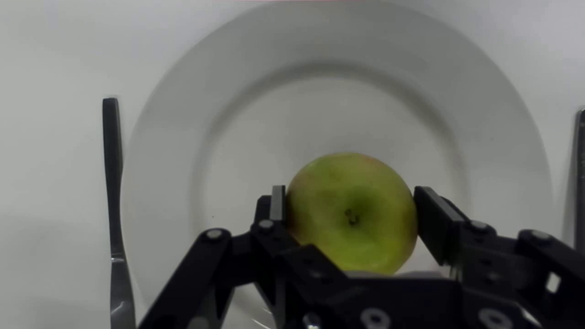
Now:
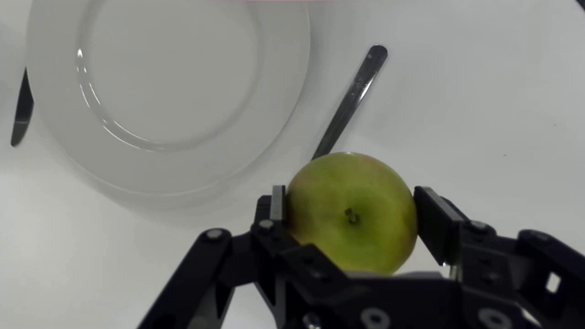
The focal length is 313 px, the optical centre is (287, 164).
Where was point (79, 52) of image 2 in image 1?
hidden
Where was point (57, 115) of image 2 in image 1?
out of view
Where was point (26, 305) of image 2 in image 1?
out of view
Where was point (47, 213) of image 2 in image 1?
out of view
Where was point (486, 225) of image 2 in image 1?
on the gripper
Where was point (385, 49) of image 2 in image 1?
out of view
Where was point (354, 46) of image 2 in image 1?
[561, 119]
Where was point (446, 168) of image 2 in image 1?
out of view
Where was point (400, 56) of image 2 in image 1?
out of view
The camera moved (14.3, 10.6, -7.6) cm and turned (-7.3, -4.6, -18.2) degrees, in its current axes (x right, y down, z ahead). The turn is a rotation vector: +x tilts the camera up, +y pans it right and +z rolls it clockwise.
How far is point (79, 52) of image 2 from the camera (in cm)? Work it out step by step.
Same point in image 1: hidden, so can't triangulate
Depth by eye ≈ 28.6 cm
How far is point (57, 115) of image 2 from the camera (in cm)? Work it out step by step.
Same point in image 1: out of view, so can't triangulate
Depth by eye ≈ 28.5 cm
